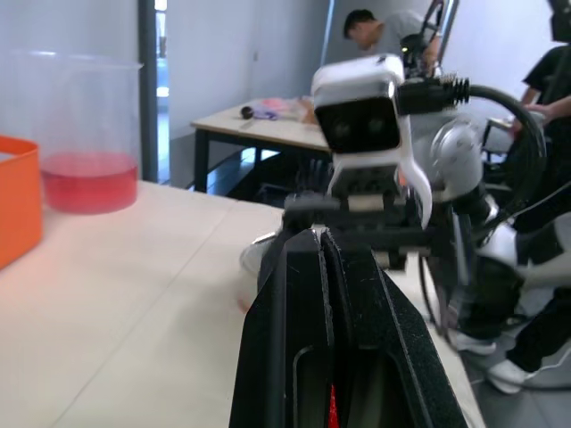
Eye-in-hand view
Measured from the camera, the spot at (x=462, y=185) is 30.6 cm away.
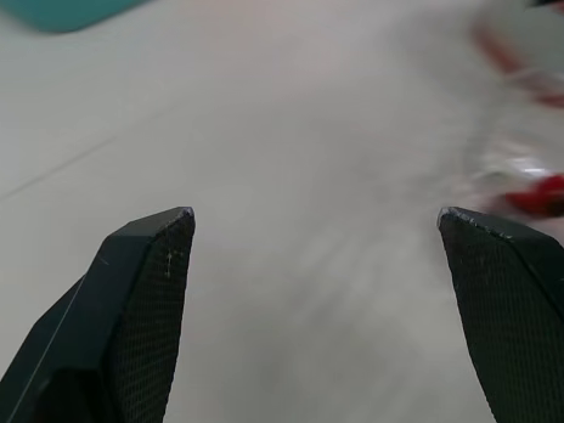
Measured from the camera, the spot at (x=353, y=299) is 26.4 cm away.
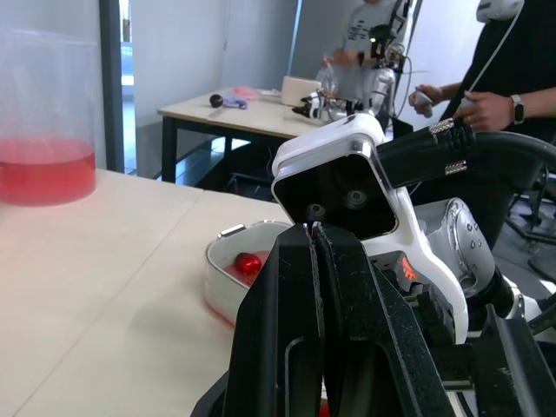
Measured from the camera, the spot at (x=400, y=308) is 6.5 cm away.
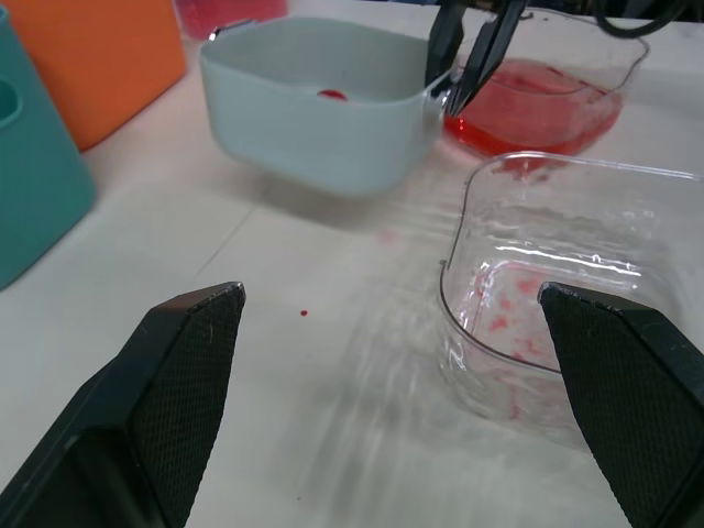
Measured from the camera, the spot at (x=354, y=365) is 24.7 cm away.
